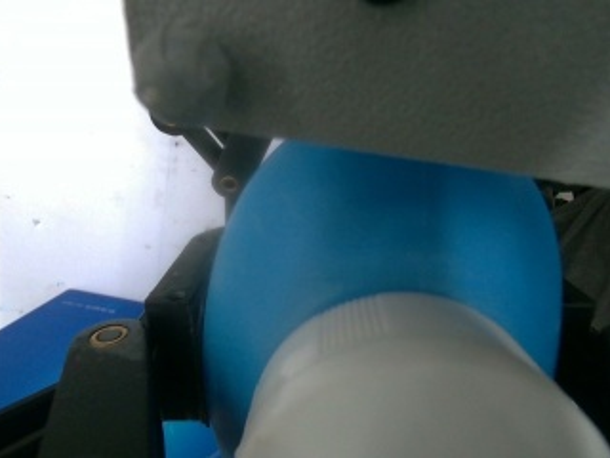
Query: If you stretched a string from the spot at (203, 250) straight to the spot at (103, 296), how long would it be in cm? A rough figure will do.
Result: Somewhere around 31 cm.
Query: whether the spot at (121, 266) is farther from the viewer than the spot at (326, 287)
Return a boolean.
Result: True
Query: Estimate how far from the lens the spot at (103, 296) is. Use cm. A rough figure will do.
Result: The depth is 38 cm.
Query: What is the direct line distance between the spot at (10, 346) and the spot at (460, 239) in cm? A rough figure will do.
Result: About 33 cm apart.
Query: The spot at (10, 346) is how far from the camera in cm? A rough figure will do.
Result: About 29 cm.
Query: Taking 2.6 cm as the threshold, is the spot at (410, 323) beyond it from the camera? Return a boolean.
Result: True
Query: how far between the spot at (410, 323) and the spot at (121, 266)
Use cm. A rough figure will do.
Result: roughly 36 cm
